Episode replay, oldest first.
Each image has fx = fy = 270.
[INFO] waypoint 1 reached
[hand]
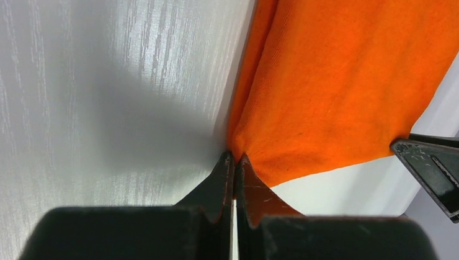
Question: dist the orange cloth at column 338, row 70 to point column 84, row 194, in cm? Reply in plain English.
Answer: Roughly 14.8 cm.

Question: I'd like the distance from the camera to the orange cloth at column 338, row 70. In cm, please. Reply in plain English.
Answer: Around 15.9 cm.

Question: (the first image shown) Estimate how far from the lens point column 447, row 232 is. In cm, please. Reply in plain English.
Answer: 65.5 cm, roughly.

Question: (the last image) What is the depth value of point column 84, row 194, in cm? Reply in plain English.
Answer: The depth is 10.9 cm.

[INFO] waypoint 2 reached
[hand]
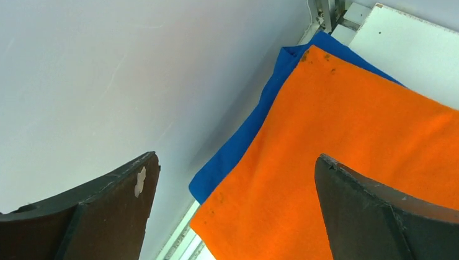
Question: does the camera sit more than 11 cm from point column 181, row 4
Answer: yes

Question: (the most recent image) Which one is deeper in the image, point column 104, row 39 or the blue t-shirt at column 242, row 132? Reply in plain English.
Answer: Looks like the blue t-shirt at column 242, row 132.

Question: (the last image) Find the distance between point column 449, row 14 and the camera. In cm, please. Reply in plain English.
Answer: That's 22.9 cm.

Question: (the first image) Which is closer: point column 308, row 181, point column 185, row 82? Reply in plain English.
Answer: I'd say point column 185, row 82.

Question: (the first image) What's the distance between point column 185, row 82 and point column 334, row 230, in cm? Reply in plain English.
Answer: That's roughly 9.0 cm.

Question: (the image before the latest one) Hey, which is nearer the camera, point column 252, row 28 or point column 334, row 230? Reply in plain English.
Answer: Should be point column 334, row 230.

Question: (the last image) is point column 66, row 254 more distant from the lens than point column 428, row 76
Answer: no

